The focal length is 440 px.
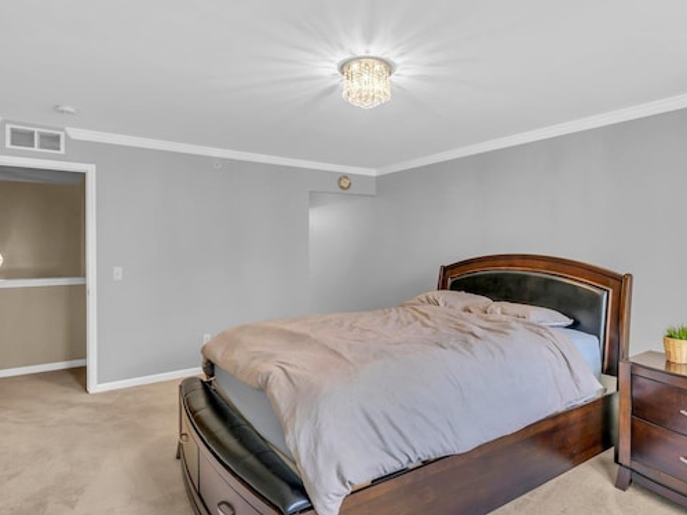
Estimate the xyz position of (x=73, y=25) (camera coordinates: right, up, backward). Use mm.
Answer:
(-1241, 1068, -2126)

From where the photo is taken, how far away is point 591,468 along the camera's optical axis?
98.5 inches

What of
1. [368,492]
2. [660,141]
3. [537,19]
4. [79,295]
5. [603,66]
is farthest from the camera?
[79,295]

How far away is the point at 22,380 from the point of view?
4467mm

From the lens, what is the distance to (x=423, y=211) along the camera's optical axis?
496 centimetres

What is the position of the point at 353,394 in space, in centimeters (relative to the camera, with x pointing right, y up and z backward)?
(4, -53, -168)

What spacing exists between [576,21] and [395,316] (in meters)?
2.03

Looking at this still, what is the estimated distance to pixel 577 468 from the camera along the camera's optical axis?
8.20ft

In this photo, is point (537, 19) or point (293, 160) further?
point (293, 160)

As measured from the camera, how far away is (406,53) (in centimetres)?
238

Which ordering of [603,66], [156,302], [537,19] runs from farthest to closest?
[156,302] > [603,66] > [537,19]

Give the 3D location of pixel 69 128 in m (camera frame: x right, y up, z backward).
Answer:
(-2.28, 1.07, -3.83)

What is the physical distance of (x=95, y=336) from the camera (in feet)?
13.1

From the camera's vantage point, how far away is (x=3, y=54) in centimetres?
246

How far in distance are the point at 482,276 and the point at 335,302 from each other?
90.9 inches

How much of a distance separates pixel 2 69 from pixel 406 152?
333 cm

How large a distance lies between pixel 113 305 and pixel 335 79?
2.87m

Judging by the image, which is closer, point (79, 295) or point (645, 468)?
point (645, 468)

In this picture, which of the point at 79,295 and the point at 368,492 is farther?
the point at 79,295

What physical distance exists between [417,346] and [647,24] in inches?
72.9

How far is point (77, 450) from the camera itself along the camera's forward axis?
2854 millimetres

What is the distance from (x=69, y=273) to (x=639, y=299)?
18.4 feet

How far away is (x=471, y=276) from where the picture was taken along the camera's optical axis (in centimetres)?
401
